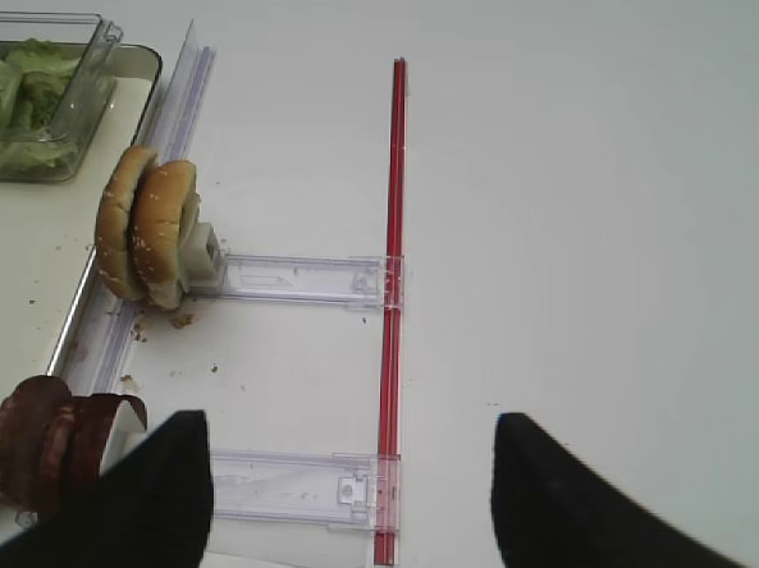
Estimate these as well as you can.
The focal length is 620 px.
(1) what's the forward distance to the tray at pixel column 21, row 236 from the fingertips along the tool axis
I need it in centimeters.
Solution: Approx. 31 centimetres.
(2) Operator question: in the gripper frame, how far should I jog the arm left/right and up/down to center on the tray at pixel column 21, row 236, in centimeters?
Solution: Left 22 centimetres; down 5 centimetres.
